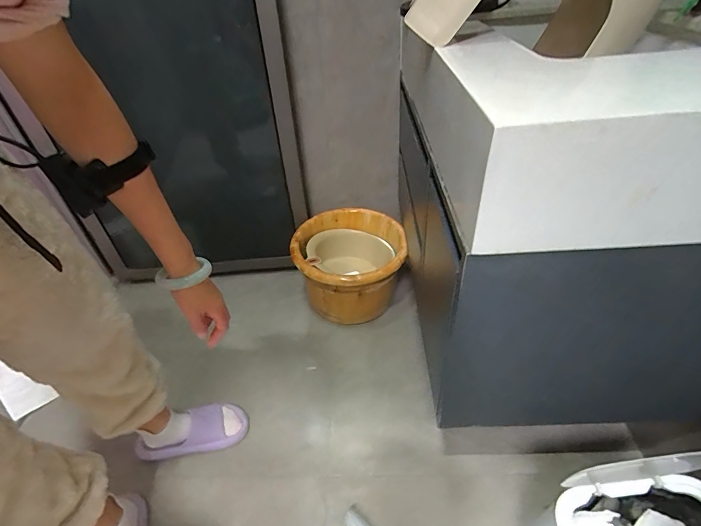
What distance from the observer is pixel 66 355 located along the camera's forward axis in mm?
605

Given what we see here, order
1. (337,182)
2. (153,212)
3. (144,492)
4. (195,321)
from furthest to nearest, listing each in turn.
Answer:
(337,182) → (144,492) → (195,321) → (153,212)

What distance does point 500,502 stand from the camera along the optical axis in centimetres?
81.6

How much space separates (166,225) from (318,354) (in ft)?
2.59

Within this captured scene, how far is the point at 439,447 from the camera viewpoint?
0.93 m

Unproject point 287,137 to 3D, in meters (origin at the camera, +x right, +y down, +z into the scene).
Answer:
(-0.185, -0.367, 1.085)

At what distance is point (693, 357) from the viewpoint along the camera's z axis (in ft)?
1.78

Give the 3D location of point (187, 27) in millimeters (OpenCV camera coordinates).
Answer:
(-645, -932, 1462)

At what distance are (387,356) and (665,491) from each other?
2.237 ft

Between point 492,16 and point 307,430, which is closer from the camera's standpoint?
point 492,16

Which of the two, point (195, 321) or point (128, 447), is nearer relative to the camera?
point (195, 321)

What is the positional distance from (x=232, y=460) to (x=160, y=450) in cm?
17.0

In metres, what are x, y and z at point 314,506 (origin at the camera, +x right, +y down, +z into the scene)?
(-0.083, 0.560, 0.852)

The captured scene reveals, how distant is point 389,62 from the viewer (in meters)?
1.04

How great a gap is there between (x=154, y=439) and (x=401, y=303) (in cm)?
80.6

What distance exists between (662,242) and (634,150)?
13.5cm

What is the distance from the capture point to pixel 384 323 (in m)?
1.23

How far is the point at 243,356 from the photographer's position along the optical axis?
116.1 centimetres

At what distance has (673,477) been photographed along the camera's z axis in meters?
0.60

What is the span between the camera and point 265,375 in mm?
1116

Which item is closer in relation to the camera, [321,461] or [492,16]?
[492,16]

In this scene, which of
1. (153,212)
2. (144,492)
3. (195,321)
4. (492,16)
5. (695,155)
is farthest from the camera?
(144,492)

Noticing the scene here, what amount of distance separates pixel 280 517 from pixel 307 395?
0.985 ft
